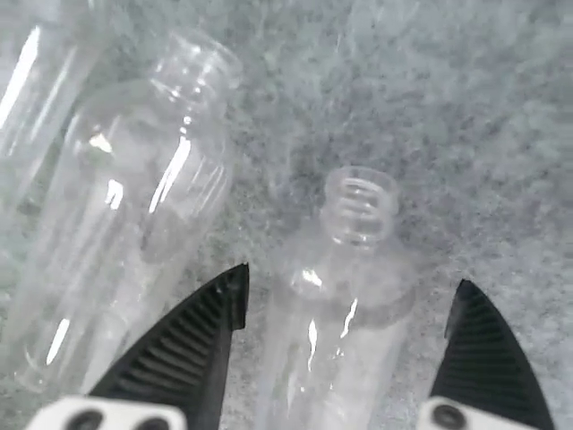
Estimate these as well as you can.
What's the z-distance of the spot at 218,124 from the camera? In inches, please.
Around 4.9 in.
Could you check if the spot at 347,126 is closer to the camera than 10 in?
yes
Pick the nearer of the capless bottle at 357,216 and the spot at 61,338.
The capless bottle at 357,216 is closest.
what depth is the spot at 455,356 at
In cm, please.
I'd say 9.3 cm.
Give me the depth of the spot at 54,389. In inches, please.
Looks like 7.4 in.
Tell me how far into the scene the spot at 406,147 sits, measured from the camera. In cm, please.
It's about 12.3 cm away.
